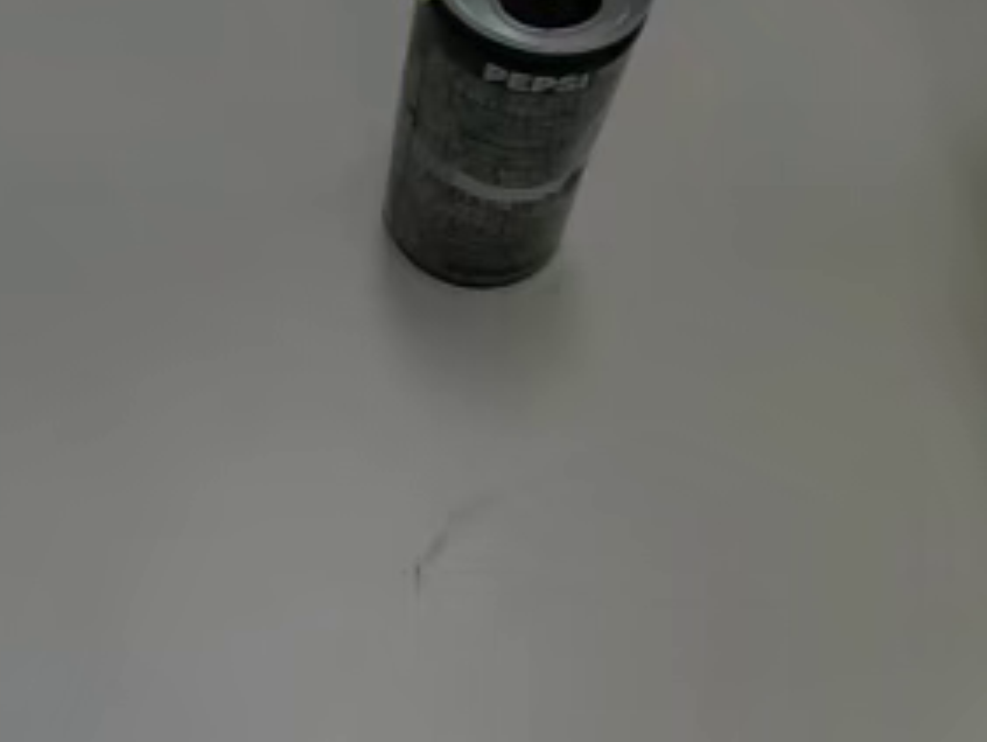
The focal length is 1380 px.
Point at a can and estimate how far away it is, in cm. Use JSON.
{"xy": [523, 22], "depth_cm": 29.3}
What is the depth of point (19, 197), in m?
0.37
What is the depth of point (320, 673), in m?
0.33
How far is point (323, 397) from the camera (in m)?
0.36
